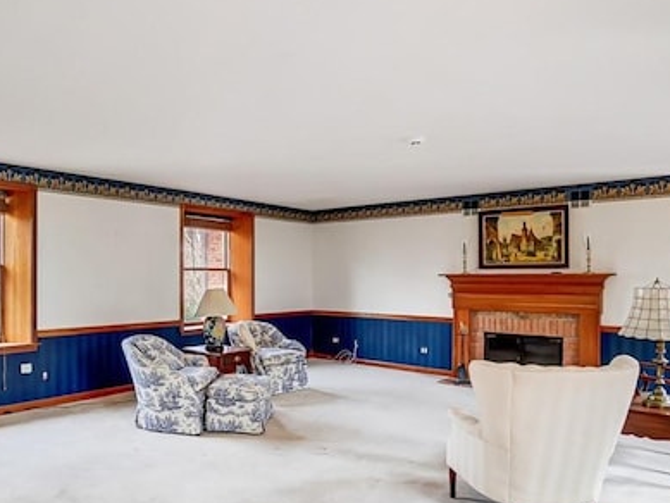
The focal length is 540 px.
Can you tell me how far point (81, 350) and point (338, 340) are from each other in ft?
13.7

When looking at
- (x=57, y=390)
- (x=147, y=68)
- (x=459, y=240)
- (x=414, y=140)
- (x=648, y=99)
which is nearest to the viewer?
(x=147, y=68)

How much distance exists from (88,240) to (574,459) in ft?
16.5

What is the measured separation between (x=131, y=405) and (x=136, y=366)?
42.1 inches

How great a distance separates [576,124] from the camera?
413cm

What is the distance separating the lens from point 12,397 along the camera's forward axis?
16.5 feet

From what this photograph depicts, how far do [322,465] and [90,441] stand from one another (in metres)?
1.94

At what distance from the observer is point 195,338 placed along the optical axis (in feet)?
22.4

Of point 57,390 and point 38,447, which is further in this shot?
point 57,390

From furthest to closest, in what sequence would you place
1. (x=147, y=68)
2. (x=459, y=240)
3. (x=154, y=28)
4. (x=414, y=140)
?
(x=459, y=240) > (x=414, y=140) > (x=147, y=68) > (x=154, y=28)

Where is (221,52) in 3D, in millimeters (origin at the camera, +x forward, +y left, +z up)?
(2675, 567, 976)

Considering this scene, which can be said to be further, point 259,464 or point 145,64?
point 259,464

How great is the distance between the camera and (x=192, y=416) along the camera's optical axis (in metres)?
4.45

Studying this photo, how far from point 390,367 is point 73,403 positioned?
4417 mm

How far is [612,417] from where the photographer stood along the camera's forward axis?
2.72 metres

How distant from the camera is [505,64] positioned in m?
2.94

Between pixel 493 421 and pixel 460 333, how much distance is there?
471 cm

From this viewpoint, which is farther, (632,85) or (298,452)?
(298,452)

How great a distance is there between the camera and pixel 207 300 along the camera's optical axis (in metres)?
5.80

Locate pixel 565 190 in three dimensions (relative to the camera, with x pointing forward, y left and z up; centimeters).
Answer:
(690, -276, 72)

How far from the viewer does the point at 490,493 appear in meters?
2.82

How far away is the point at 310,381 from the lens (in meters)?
6.80

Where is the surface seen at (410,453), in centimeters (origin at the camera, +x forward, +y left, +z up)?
(408, -56, -154)
